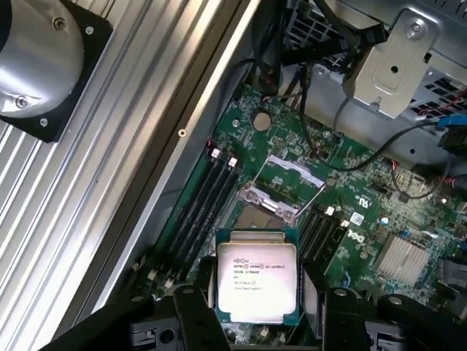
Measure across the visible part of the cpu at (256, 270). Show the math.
Real size ≈ 4.7 cm
Endpoints: (256, 229), (256, 323)
Size in pixels = 323 − 229 = 94 px
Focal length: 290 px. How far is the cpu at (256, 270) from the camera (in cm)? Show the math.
Distance = focal length × real size ÷ size in pixels = 290 × 4.7 ÷ 94 = 14.5 cm
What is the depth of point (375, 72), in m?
0.233
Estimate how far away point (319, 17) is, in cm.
24.9
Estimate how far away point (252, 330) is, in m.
0.324
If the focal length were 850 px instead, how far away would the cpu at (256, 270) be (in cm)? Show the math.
Distance = focal length × real size ÷ size in pixels = 850 × 4.7 ÷ 94 = 42.5 cm
